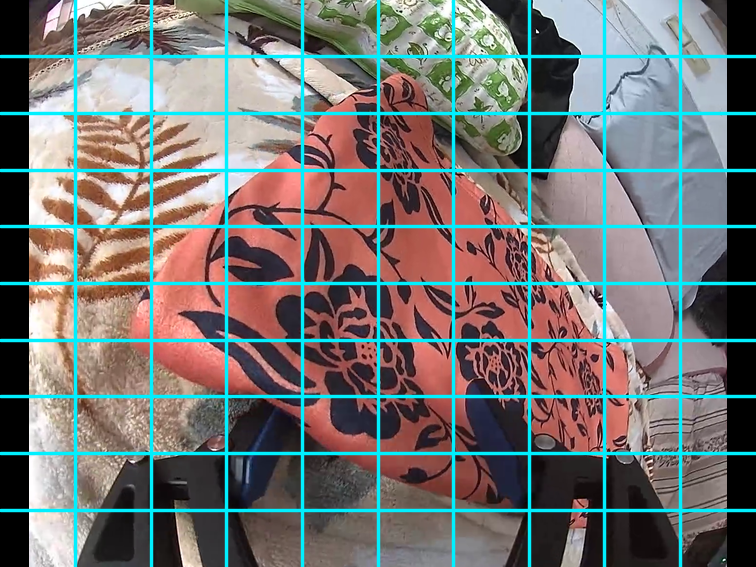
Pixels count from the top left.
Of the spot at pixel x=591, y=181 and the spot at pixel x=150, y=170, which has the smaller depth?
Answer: the spot at pixel x=150, y=170
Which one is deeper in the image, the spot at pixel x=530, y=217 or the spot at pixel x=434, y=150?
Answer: the spot at pixel x=530, y=217
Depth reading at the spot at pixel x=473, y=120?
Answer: approximately 29.5 cm
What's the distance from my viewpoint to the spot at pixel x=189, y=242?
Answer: approximately 9.1 cm
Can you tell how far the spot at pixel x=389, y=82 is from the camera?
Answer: approximately 19.2 cm
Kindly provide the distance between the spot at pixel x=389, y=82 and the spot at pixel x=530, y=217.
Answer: approximately 34.0 cm
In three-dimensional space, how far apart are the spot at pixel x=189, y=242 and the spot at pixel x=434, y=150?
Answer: approximately 22.0 cm
